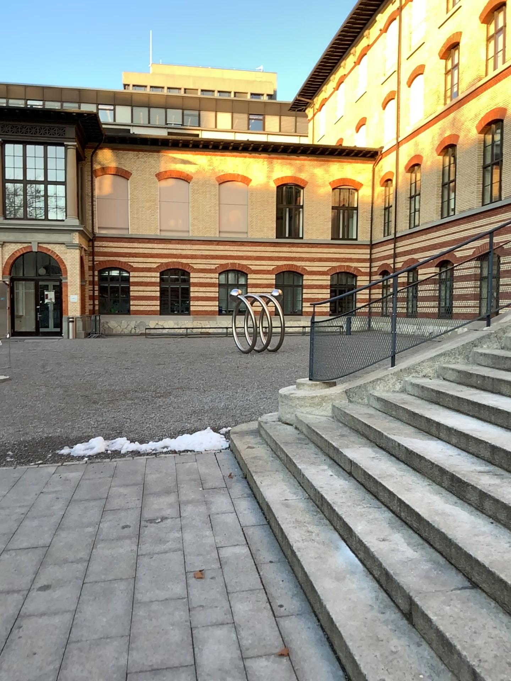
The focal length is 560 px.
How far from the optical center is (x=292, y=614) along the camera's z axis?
2908 mm

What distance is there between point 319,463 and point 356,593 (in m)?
1.77

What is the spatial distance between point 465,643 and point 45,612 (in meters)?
2.11

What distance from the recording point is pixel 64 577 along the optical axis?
336cm

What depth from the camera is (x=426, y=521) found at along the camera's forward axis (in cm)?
313

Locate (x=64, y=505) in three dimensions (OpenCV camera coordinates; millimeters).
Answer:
(-1461, 1322, 4332)

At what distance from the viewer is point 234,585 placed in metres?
3.22

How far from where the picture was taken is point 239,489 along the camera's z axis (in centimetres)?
469

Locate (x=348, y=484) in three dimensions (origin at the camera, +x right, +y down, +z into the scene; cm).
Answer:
(67, 107, 400)

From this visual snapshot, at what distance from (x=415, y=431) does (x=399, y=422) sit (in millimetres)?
305

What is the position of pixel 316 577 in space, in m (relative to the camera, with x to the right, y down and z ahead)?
(0.34, 1.32, 3.04)

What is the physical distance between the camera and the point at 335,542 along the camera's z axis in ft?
11.3

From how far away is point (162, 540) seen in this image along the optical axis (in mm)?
3877

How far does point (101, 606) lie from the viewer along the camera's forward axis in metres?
3.05

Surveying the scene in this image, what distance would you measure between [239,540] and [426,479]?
130 centimetres

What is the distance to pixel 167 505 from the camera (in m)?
4.37
